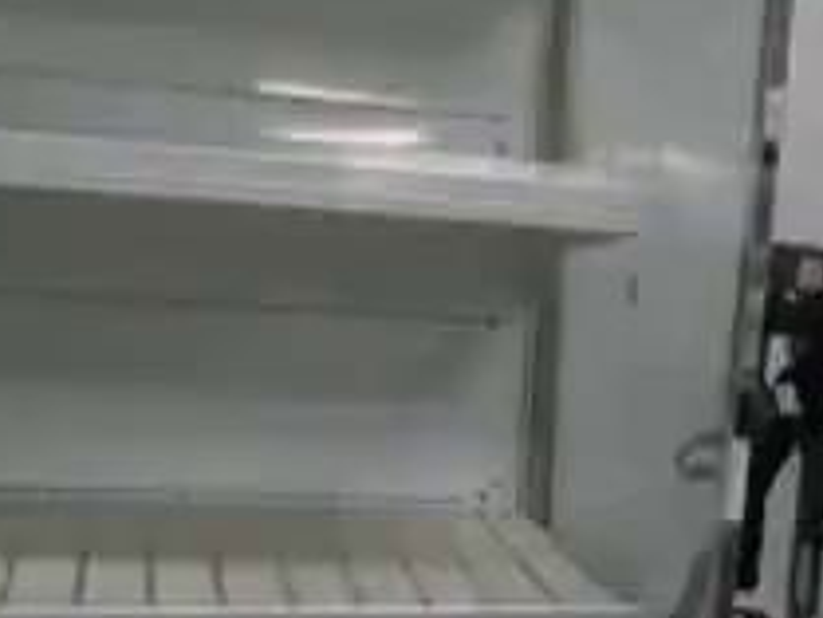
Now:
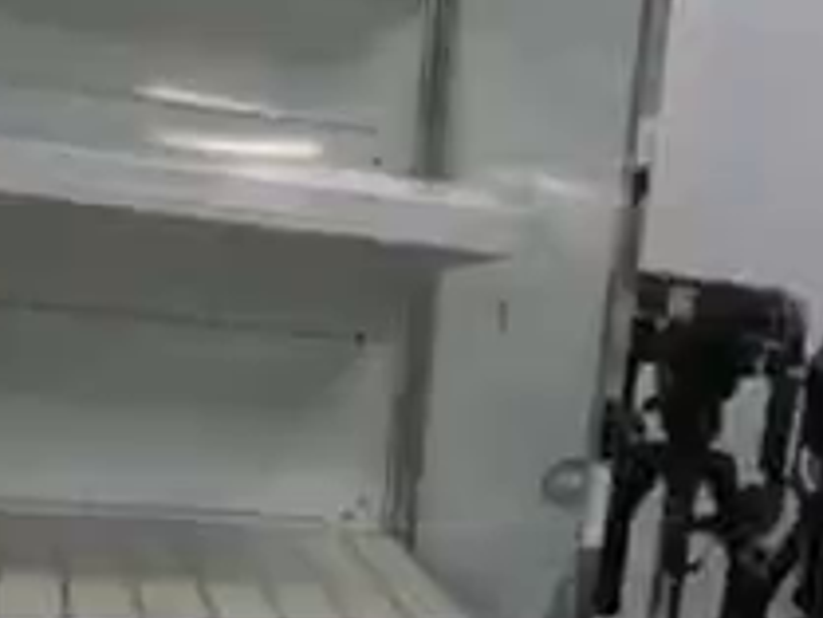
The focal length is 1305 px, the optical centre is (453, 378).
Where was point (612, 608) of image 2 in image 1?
[752, 581]
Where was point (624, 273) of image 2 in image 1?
[756, 246]
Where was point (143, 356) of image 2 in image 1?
[281, 347]
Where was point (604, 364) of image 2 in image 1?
[738, 337]
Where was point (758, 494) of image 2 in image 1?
out of view
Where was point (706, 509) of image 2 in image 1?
out of view
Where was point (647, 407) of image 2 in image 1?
[780, 380]
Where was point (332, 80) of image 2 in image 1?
[452, 70]
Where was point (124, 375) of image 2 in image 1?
[263, 367]
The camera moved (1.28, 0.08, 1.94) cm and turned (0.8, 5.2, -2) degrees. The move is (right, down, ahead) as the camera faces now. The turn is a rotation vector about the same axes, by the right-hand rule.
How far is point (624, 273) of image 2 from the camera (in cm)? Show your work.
In image 1: (756, 246)
Lens distortion: small
Corrected for the turn = (756, 246) rotated by (-0.8, -5.2, 2) degrees = (637, 275)
Parallax in x = 637 - 624 = 13 px
Pixels from centre = 637 - 453 = 184 px
Depth = (focal length × move right - pixels from centre × move ahead) / parallax = (1305 × 1.28 - 184 × 1.94) / 13 = (1670.4 - 356.96) / 13 = 1313.44 / 13 = 101.0 cm
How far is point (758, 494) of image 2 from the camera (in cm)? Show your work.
In image 1: out of view, so can't triangulate
Depth by eye ≈ 122.4 cm
